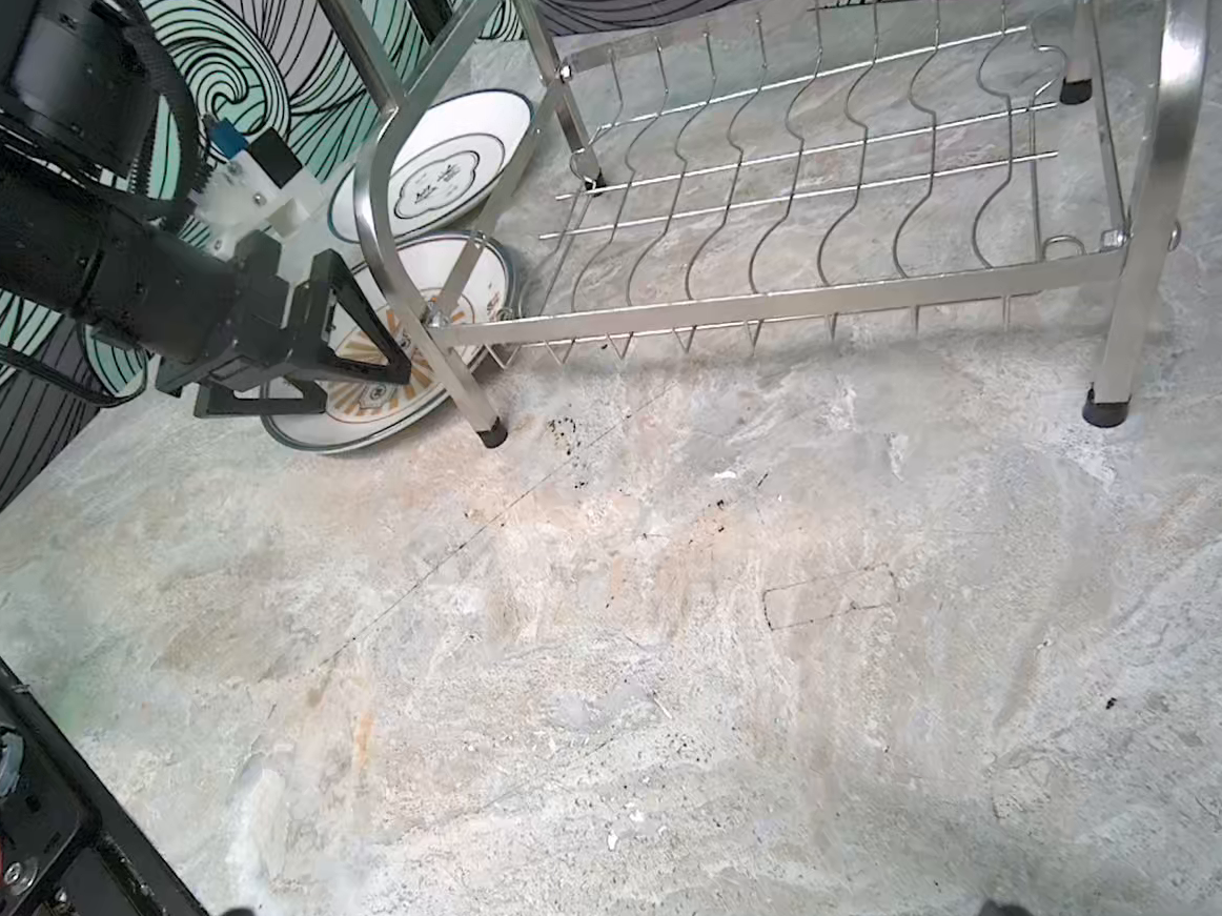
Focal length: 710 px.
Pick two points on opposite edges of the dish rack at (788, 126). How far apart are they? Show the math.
Real size ~ 32.2 cm
Opposite edges: (359, 182), (1183, 182)
Apparent size = 1183 - 359 = 824 px
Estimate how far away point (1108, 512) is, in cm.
28.1
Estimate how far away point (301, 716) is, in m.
0.37
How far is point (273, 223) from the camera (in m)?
0.41
